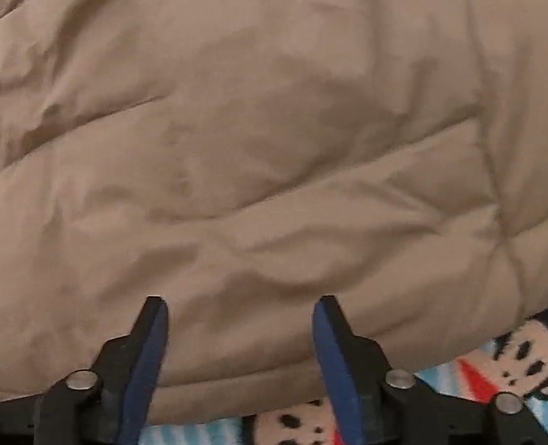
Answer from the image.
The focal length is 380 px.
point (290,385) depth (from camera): 13.7 centimeters
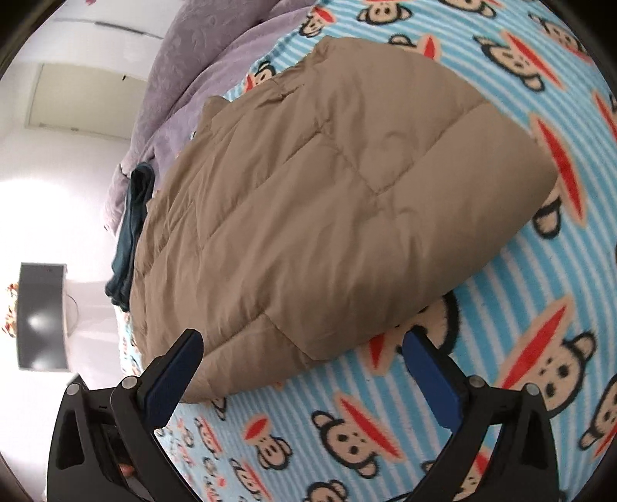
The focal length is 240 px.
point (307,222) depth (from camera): 11.3 centimeters
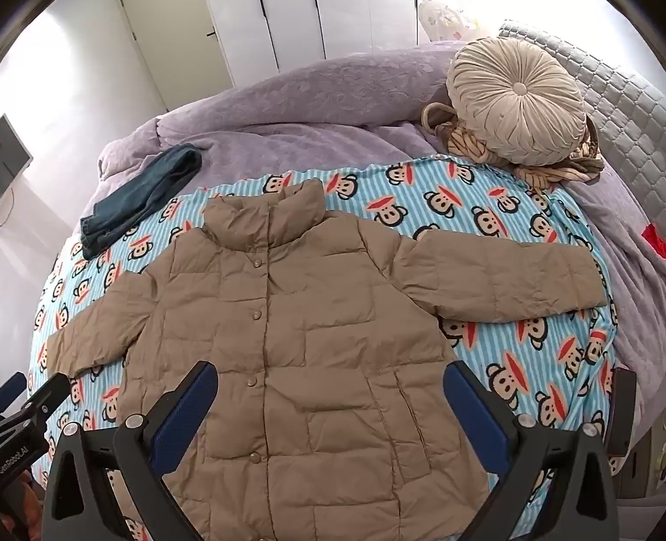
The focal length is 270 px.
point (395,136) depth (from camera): 62.0 centimeters
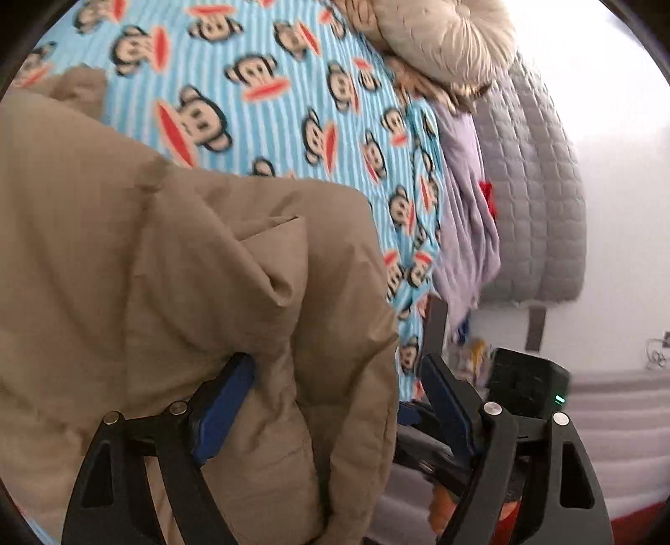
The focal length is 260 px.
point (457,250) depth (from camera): 53.6 centimeters
